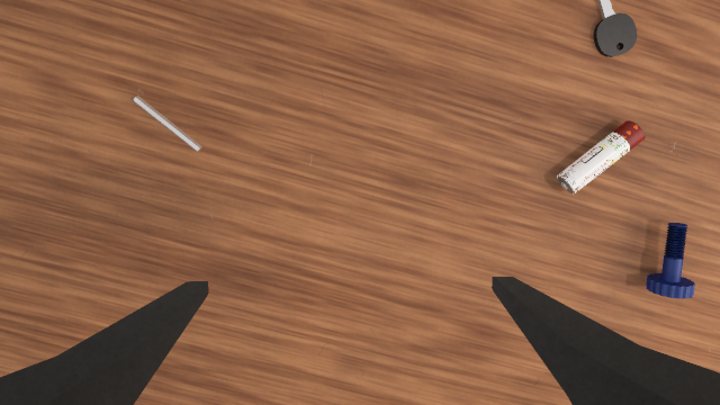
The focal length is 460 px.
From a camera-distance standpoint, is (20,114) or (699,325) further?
(699,325)

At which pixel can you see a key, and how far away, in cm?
(613, 32), 25.8 cm

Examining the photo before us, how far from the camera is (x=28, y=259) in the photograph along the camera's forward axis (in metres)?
0.28

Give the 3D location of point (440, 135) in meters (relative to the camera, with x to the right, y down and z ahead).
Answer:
(0.047, -0.039, 0.269)

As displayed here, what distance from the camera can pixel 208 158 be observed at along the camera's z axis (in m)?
0.27

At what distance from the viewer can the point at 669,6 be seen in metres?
0.26

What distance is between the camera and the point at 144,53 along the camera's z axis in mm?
256

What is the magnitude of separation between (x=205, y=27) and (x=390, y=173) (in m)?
0.13

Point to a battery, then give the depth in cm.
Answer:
(601, 156), 26.0 cm

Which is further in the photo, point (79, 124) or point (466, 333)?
point (466, 333)

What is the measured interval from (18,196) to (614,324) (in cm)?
37.2

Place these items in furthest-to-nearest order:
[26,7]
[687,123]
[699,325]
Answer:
[699,325]
[687,123]
[26,7]

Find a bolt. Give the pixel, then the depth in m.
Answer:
(672, 267), 0.271 m

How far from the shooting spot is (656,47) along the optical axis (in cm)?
26.4

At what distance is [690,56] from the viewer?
265 millimetres

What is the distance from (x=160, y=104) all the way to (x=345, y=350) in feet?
0.61

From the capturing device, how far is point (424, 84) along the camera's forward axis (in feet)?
0.86

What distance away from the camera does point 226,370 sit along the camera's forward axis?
0.954 ft

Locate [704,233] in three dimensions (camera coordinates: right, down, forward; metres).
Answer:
(0.213, 0.019, 0.284)

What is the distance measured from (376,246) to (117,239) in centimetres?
15.5
